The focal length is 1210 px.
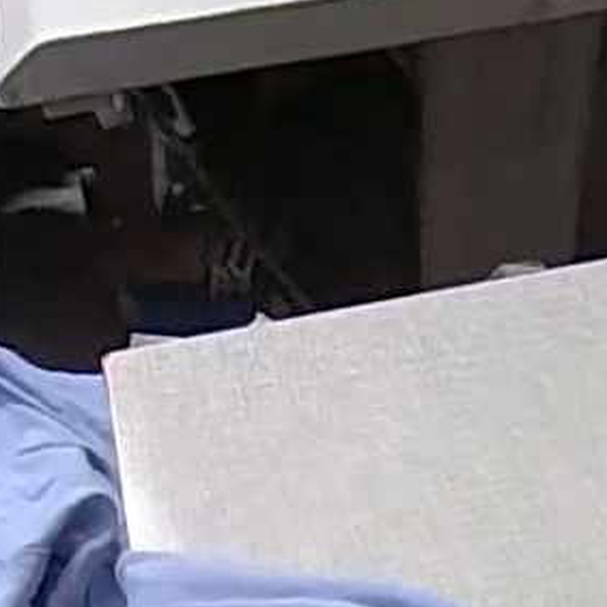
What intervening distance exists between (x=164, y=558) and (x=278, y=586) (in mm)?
41

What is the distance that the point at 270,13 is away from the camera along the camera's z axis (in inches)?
27.00

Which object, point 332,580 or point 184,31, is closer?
point 332,580

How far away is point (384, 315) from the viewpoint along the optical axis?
1.608 feet

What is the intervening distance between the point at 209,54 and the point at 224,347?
0.267 meters

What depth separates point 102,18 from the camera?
66.8cm

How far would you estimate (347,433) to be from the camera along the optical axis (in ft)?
1.450

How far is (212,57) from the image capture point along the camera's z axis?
2.271 feet

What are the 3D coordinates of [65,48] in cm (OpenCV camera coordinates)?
(-13.0, -14.0, 66.2)

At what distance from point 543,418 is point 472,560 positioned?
68 mm

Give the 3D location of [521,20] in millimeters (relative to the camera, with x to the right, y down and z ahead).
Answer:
(130, -168, 721)

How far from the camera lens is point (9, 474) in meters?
0.560

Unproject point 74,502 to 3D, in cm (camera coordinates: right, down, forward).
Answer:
(-10.1, 8.8, 52.9)

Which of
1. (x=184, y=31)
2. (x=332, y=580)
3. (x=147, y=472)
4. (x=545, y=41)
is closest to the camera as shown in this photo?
(x=332, y=580)

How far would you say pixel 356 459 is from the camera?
0.431 meters

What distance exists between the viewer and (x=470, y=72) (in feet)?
2.536

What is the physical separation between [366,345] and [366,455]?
0.190ft

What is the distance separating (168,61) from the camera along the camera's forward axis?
68.5 cm

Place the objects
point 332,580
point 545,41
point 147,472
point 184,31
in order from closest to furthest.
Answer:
point 332,580 → point 147,472 → point 184,31 → point 545,41

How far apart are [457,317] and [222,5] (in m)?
0.282

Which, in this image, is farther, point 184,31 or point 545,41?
point 545,41

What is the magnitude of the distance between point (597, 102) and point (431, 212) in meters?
0.167
